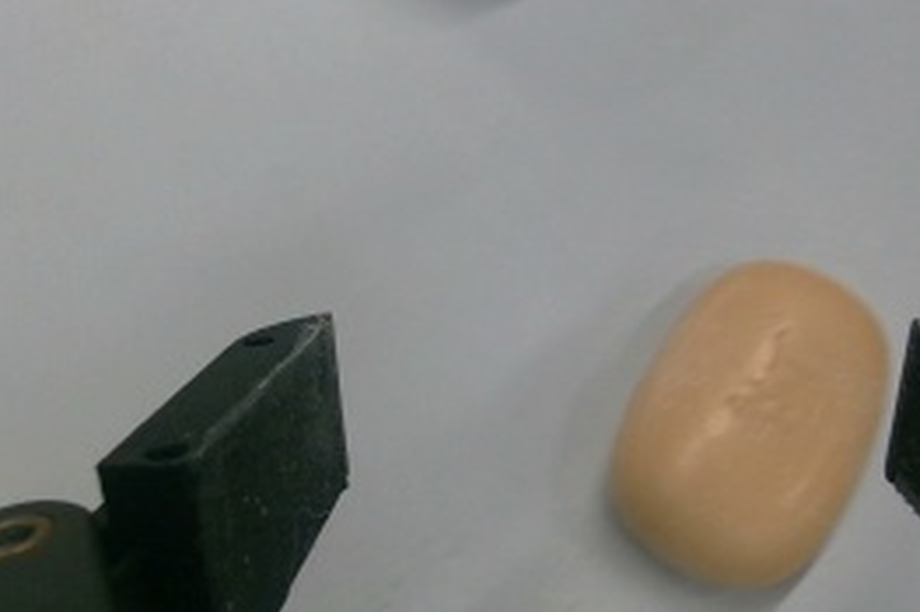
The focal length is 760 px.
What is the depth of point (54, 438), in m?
0.187
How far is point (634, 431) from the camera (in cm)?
18.5
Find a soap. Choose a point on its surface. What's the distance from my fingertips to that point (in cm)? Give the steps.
Where the fingertips would meet: pixel (604, 348), depth ≈ 10.8 cm
Soap: pixel (746, 421), depth ≈ 18.2 cm
Forward = object depth - fingertip depth = 18.2 - 10.8 = 7.4 cm
Right of the fingertips ≈ 3.8 cm
Down from the fingertips ≈ 1.4 cm
Distance = sqrt(forward^2 + right^2 + down^2) = sqrt(7.4^2 + 3.8^2 + 1.4^2) = 8.4 cm
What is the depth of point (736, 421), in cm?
18.2
